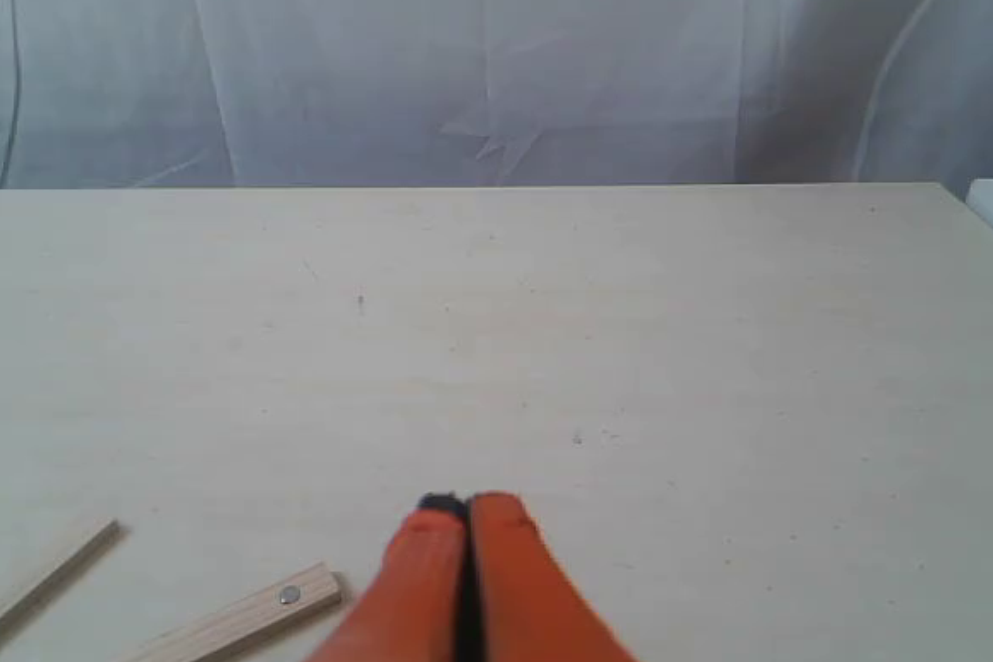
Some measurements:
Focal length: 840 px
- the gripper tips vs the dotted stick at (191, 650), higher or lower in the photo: higher
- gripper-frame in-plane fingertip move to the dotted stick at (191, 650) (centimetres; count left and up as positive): [10.2, -14.9]
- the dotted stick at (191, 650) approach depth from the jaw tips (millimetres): 153
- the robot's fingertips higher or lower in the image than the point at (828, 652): higher
